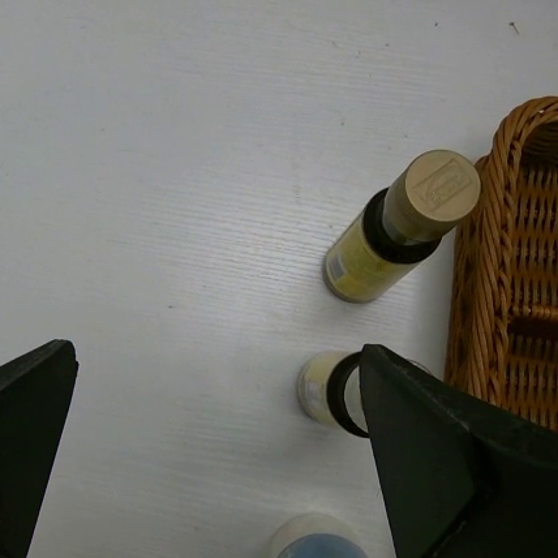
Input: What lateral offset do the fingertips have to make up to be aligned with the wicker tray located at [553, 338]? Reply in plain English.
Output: The side offset from the fingertips to the wicker tray works out to 19.4 centimeters to the right.
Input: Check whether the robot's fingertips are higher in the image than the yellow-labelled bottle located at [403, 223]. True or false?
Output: False.
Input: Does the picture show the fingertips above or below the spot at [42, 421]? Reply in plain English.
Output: The fingertips appear above the spot at [42, 421] in the picture.
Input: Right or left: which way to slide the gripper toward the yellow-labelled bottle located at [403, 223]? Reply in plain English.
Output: With respect to the fingers, the yellow-labelled bottle located at [403, 223] is located on the right.
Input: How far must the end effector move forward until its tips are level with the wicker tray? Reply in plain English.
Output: Along the tool axis, the wicker tray sits beyond the tool tip by 9.0 centimeters.
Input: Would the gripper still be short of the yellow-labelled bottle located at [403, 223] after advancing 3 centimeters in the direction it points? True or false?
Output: true
